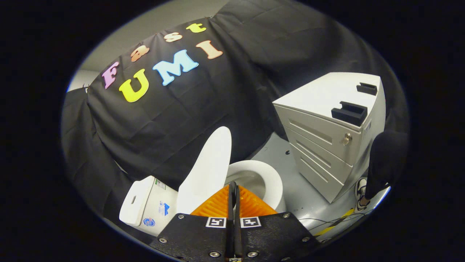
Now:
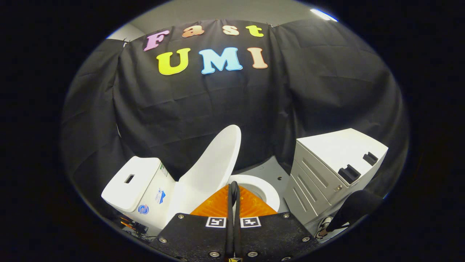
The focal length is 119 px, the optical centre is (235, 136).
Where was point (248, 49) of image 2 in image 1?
[197, 46]
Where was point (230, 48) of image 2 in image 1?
[179, 52]
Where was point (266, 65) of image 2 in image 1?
[220, 52]
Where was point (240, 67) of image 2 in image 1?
[196, 64]
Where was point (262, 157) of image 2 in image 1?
[262, 138]
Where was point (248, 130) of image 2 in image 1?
[232, 118]
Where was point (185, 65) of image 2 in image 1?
[147, 85]
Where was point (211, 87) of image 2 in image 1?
[178, 93]
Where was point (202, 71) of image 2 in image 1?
[163, 83]
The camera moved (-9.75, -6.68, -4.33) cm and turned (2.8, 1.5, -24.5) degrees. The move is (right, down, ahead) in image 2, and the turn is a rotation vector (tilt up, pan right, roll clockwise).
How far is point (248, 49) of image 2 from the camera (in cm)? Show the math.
Same point in image 1: (197, 46)
Lens distortion: too large to triangulate
Depth by eye ≈ 87.4 cm
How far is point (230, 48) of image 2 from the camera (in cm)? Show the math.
Same point in image 1: (179, 52)
Lens distortion: too large to triangulate
Depth by eye ≈ 83.4 cm
